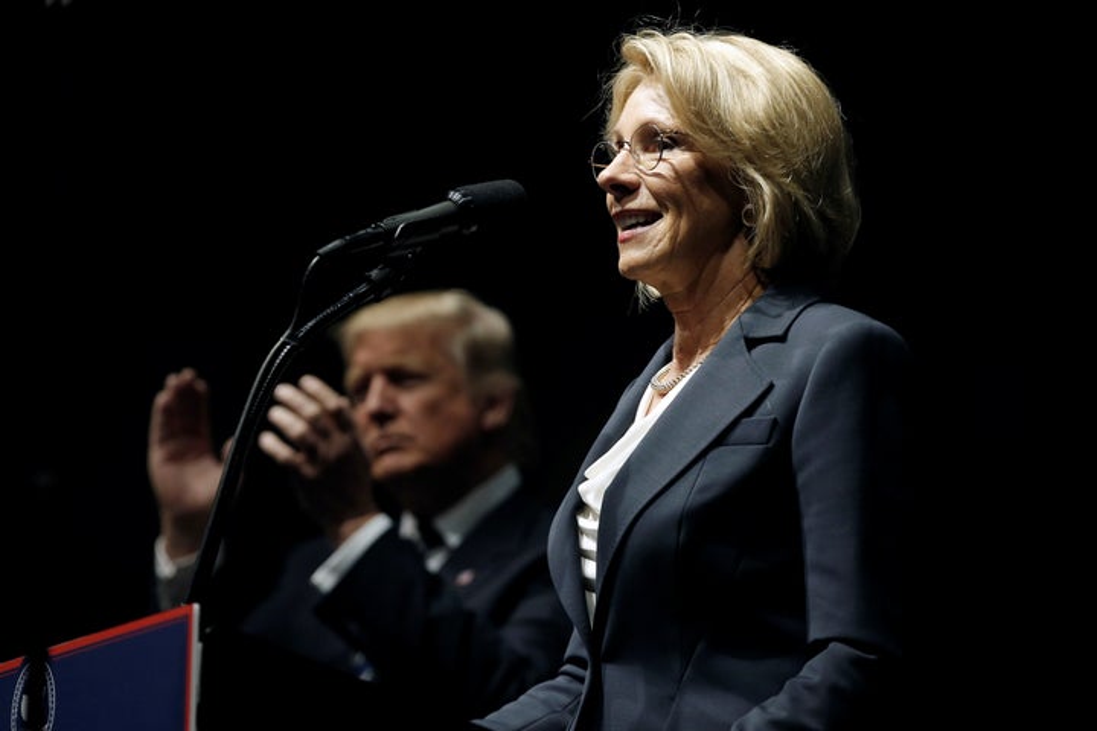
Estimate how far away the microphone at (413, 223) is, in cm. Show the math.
Edge pixels: (335, 257), (516, 181)
True size across the line of sight ≈ 16.2 cm
Apparent size = √((516 − 335)² + (257 − 181)²) = 196 px
Focal length ≈ 3730 px
Depth = focal length × true size / apparent size = 3730 × 16.2 / 196 = 308.3 cm
